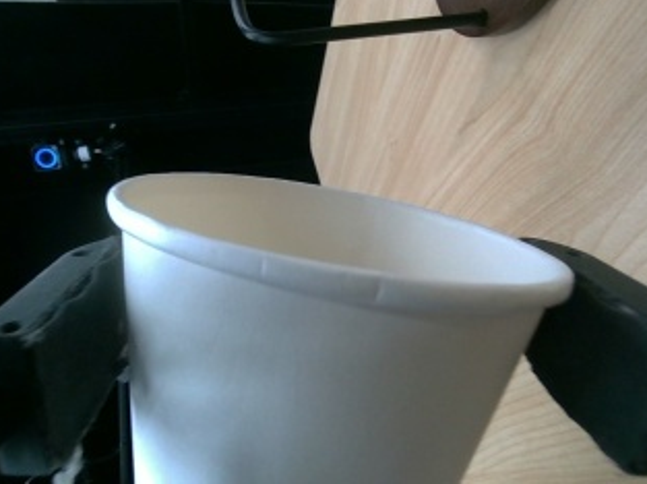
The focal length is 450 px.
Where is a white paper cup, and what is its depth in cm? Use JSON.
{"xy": [335, 309], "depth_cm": 5.0}
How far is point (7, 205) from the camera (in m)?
1.37
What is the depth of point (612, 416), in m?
0.07
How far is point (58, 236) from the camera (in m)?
1.43
